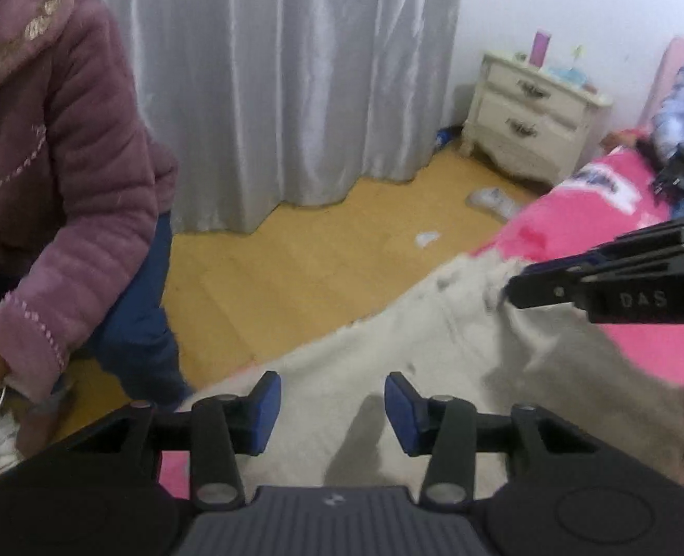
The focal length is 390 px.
Estimate the distance between the camera and the surface at (365, 389). A rough figure will do.
Answer:
Roughly 16 cm.
what depth is the surface at (228, 214) at
A rough figure will do.
Answer:
Roughly 110 cm.
the surface at (180, 2) further from lens than the surface at (557, 103)
Return a boolean.
Answer:
False
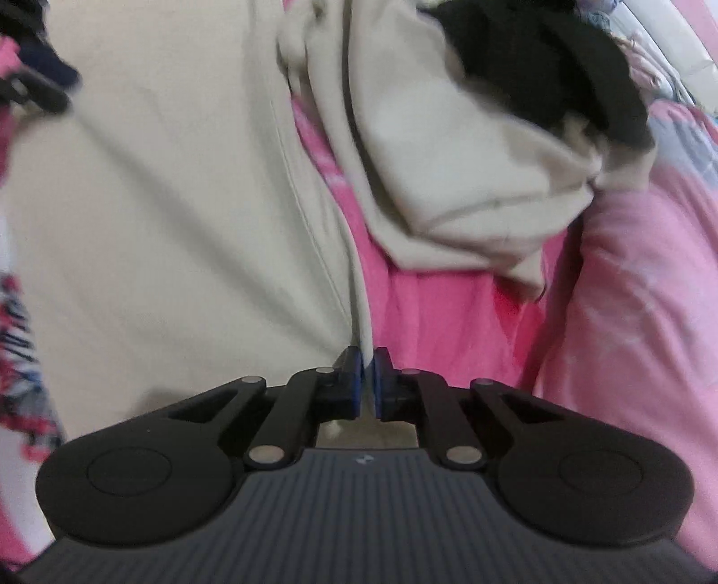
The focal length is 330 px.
Estimate the distance between the camera and the surface at (350, 196). A rough figure will do.
Answer:
Roughly 17 cm.
what depth is the surface at (610, 437) at
A rough figure will do.
Answer:
Roughly 6 cm.
the surface at (424, 213) further from lens than the surface at (438, 446)
Return a boolean.
Answer:
True
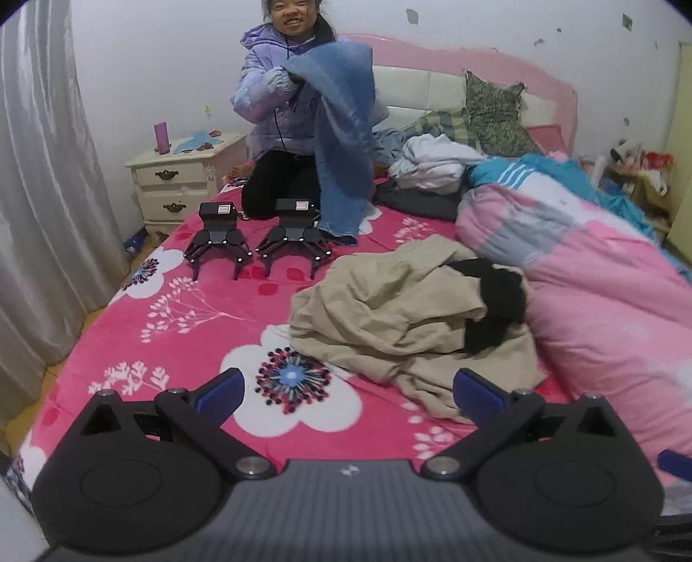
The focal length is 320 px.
Estimate the distance between the camera and the surface at (512, 135). A rough figure will do.
Answer:
Roughly 113 cm.
what depth is the surface at (464, 359) at
A rough figure will do.
Answer:
Roughly 49 cm.
the surface at (406, 88) further from lens than the surface at (405, 430)
Return a boolean.
Answer:
True
